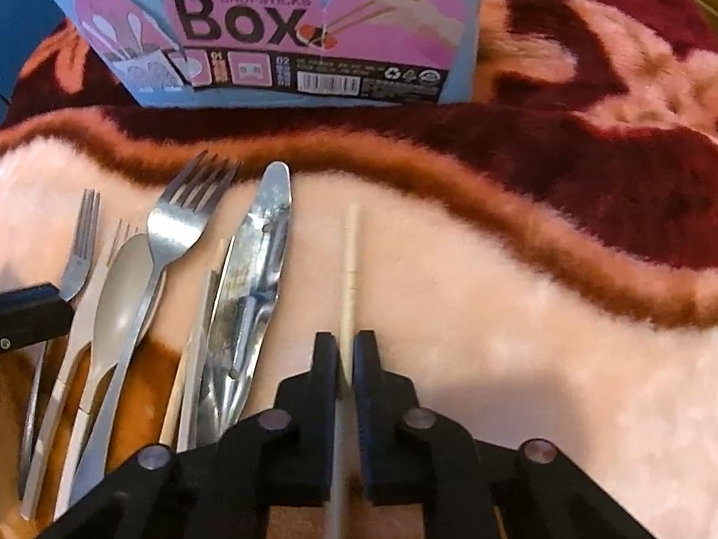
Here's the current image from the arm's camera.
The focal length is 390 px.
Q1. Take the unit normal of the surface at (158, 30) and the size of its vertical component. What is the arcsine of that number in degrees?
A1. 1

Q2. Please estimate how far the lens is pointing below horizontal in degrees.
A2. 70

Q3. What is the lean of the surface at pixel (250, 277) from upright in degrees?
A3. 86

